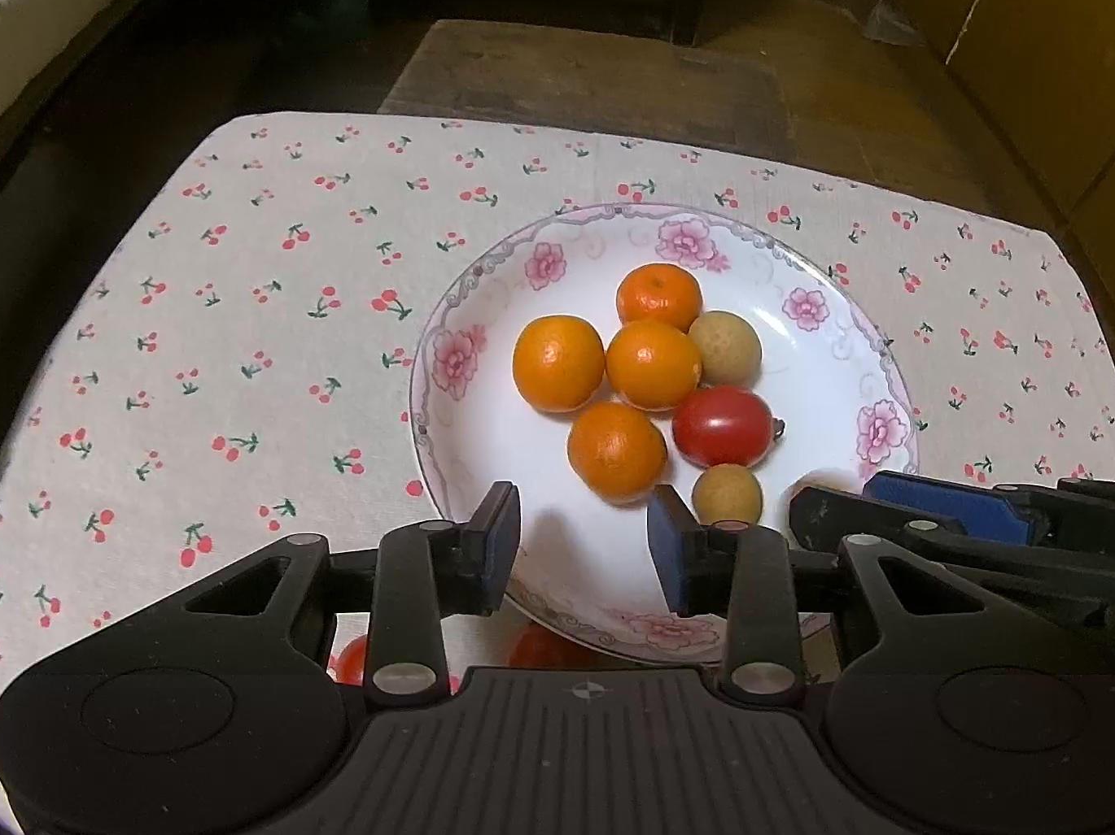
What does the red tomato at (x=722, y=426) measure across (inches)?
It measures about 1.1 inches.
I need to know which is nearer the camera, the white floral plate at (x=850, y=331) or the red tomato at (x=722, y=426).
The red tomato sits closer.
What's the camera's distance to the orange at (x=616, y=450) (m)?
Close to 0.194 meters.
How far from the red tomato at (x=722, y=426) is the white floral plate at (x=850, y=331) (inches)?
I get 3.2 inches.
